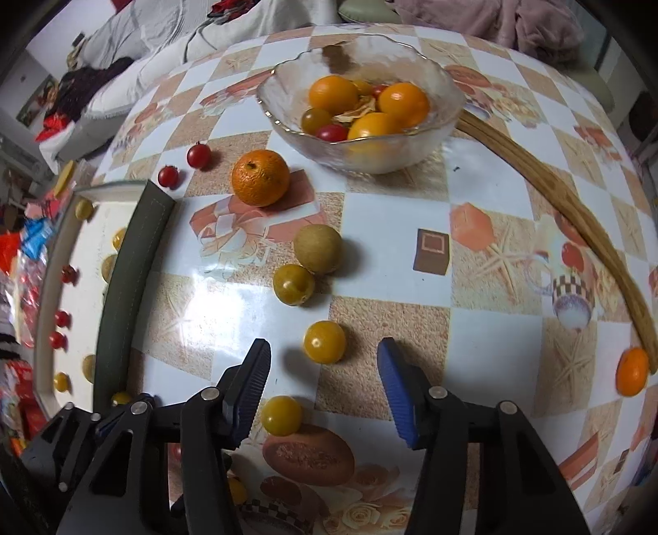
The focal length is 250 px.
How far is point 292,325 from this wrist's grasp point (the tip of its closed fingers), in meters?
0.02

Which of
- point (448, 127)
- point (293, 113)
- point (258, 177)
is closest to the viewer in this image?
point (448, 127)

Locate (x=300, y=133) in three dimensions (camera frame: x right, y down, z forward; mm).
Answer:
(-11, -73, 111)

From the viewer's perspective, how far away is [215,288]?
151mm

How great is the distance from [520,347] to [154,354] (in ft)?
0.79

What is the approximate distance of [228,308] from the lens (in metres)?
0.15

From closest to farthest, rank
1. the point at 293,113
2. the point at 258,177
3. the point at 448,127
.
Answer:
the point at 448,127
the point at 258,177
the point at 293,113

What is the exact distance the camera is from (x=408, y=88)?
0.397 feet

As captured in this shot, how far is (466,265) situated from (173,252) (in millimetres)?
198

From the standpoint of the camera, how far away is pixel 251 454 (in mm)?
122

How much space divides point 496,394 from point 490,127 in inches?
7.32

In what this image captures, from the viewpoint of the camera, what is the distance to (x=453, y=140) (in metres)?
0.15

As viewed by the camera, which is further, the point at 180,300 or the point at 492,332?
the point at 180,300

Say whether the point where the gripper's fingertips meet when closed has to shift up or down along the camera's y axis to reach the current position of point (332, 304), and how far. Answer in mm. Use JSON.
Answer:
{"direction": "up", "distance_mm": 24}

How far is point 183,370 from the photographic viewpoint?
0.14 meters

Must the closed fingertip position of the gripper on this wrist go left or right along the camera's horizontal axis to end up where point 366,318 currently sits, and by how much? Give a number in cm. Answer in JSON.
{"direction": "right", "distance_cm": 2.2}

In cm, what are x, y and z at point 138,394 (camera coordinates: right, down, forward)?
(-14.5, 8.9, 14.5)

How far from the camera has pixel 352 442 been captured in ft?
0.38

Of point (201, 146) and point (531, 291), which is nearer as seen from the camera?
point (531, 291)

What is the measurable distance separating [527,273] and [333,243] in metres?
0.12

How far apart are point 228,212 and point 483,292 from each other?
171mm

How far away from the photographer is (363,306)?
132 millimetres

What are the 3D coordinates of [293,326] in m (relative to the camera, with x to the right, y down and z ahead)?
(-0.016, 0.025, 0.136)

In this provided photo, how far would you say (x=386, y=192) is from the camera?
145 millimetres

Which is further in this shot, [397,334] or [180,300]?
[180,300]

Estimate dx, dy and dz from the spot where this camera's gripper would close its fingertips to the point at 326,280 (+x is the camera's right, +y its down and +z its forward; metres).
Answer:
(0.001, -0.037, 0.010)

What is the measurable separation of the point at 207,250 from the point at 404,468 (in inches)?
7.20
